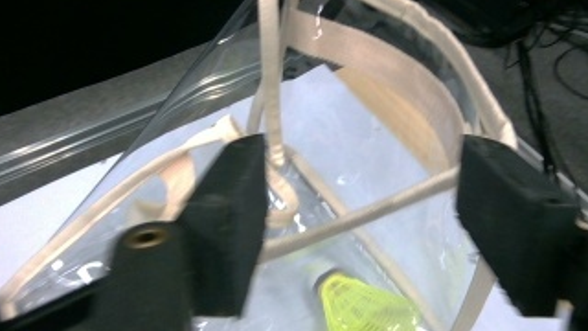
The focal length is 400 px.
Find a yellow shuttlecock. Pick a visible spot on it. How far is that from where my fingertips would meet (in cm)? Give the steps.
Where the fingertips would meet: pixel (361, 171), depth ≈ 11.2 cm
Yellow shuttlecock: pixel (372, 317), depth ≈ 28.8 cm
Ahead = object depth - fingertip depth = 28.8 - 11.2 = 17.6 cm
Right of the fingertips ≈ 2.2 cm
Down from the fingertips ≈ 11.8 cm
Straight-line distance = sqrt(ahead^2 + right^2 + down^2) = sqrt(17.6^2 + 2.2^2 + 11.8^2) = 21.3 cm
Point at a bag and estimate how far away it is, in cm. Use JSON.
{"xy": [383, 72], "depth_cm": 24.8}
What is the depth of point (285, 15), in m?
0.255
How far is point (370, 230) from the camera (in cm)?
32.9
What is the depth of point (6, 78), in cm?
96.3
